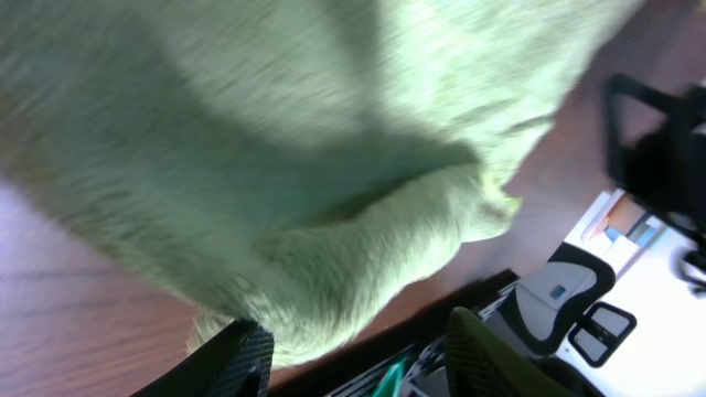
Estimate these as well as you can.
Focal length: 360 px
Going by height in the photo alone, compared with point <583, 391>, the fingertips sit higher.
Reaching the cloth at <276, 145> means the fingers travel 2.5 centimeters left, 3.6 centimeters up and 4.3 centimeters forward.
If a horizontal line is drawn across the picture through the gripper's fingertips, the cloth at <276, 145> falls above it.
